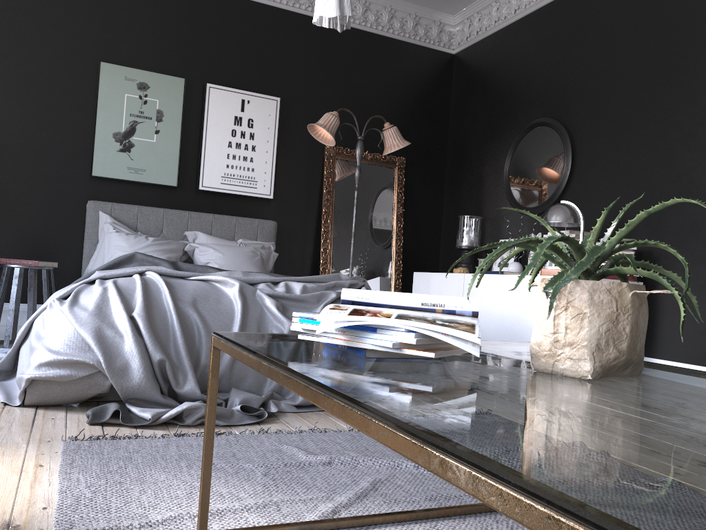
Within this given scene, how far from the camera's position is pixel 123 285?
336 cm

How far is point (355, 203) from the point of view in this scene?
19.8 ft

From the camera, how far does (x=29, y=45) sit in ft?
17.8

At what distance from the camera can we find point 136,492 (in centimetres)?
195

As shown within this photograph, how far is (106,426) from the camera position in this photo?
275 centimetres

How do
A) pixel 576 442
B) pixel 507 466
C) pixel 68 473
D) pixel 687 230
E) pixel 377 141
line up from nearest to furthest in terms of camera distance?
pixel 507 466
pixel 576 442
pixel 68 473
pixel 687 230
pixel 377 141

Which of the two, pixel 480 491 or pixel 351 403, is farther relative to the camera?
pixel 351 403

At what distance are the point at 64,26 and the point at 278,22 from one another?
2057 mm

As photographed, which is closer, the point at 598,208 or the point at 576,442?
the point at 576,442

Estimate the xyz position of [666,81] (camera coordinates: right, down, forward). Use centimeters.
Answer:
(236, -147, 460)

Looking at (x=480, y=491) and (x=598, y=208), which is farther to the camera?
(x=598, y=208)

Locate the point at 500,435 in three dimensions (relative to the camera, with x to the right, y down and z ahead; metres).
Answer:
(0.16, 0.17, 0.67)

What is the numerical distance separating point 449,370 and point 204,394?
236cm

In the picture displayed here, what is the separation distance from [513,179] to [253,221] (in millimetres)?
2636

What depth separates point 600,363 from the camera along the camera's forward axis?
117 cm

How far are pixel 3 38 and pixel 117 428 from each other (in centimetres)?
428

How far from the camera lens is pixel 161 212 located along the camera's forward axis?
18.9ft

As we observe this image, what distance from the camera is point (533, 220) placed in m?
5.82

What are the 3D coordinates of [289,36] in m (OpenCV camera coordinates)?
(-0.67, -2.52, 6.42)

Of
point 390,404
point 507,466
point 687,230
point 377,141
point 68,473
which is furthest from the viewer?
point 377,141

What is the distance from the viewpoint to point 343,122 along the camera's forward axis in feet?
22.0

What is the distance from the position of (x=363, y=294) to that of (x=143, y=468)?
4.11ft

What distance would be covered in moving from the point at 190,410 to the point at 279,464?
74 cm
